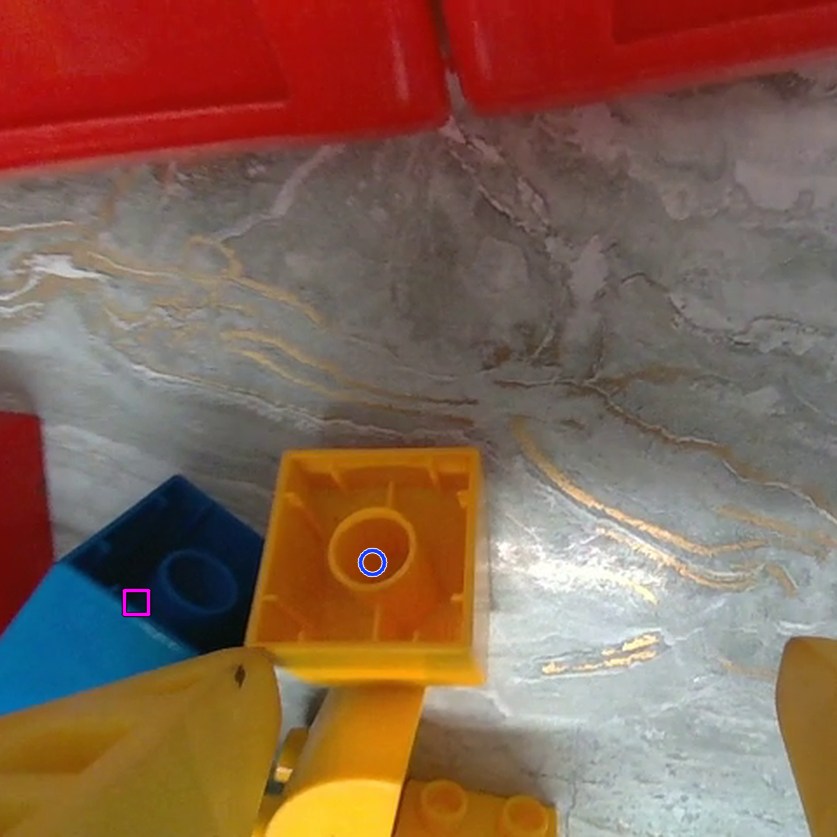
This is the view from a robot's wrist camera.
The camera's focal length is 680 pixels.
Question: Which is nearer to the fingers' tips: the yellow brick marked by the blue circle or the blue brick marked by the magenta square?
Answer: The yellow brick.

